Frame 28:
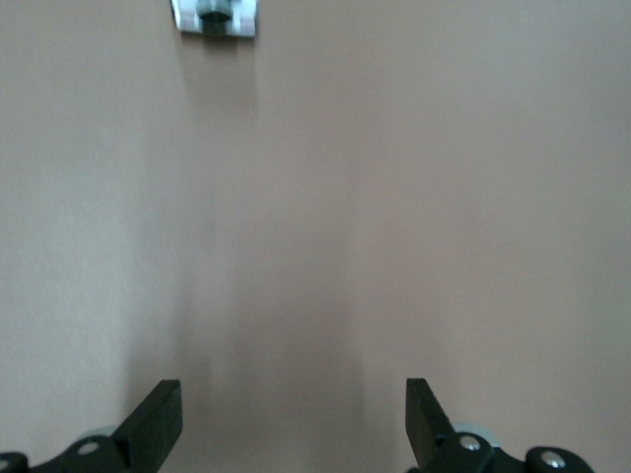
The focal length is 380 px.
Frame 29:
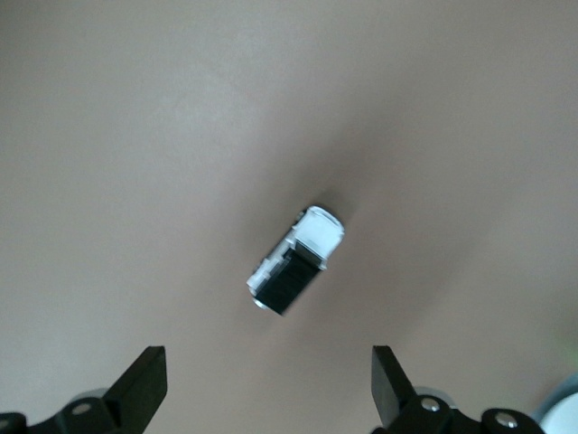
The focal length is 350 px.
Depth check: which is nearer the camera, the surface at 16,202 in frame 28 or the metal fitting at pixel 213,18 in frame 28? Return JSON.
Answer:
{"value": "surface at 16,202 in frame 28"}
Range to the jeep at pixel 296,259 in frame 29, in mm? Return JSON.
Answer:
{"value_mm": 373}
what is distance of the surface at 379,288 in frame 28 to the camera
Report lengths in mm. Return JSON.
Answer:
{"value_mm": 261}
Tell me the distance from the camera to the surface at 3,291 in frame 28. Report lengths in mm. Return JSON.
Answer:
{"value_mm": 191}
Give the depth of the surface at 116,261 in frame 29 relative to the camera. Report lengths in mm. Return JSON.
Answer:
{"value_mm": 401}
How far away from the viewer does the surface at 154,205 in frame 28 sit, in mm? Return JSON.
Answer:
{"value_mm": 222}
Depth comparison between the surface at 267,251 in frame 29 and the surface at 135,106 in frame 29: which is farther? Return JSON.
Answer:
{"value": "surface at 267,251 in frame 29"}
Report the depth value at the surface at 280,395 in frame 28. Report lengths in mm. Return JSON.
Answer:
{"value_mm": 227}
